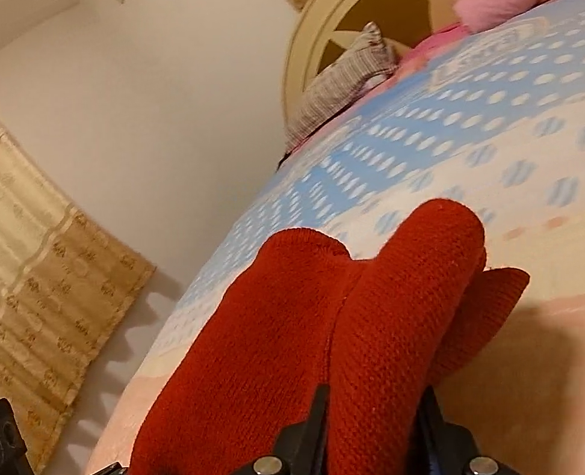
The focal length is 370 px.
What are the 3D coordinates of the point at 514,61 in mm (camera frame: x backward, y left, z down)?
(-478, -335, -307)

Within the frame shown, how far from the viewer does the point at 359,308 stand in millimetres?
102

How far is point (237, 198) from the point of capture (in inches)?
94.37

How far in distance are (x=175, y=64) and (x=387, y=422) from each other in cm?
254.1

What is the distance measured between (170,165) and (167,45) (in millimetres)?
807

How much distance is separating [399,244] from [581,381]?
0.352 feet

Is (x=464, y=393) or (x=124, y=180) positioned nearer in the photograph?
(x=464, y=393)

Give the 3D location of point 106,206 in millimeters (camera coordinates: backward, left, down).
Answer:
(-1897, 1046, -209)

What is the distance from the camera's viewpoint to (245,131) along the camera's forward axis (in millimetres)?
2279

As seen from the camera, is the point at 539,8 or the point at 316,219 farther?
the point at 539,8

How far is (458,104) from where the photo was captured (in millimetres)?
494

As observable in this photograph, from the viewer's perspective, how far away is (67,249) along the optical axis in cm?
166.9

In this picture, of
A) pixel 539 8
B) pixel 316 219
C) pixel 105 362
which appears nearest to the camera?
pixel 316 219

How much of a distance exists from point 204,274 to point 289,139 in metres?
0.854

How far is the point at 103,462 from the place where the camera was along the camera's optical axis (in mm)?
652

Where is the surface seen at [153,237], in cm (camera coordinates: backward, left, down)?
(-199.7, 78.5, -2.6)

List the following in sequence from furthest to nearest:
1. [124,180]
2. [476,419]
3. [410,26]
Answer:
[124,180] → [410,26] → [476,419]

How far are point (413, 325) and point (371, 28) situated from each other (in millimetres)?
1709

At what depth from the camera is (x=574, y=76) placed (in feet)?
0.995

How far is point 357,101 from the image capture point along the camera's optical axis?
4.557 feet

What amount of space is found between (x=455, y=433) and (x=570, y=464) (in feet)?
0.264

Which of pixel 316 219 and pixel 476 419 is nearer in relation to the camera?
pixel 476 419

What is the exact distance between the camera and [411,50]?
145.4 cm
